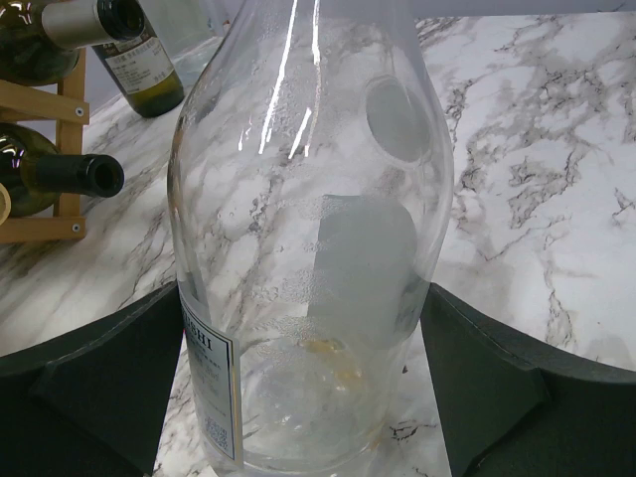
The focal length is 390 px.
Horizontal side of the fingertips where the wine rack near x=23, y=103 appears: left
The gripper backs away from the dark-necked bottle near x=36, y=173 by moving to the right.
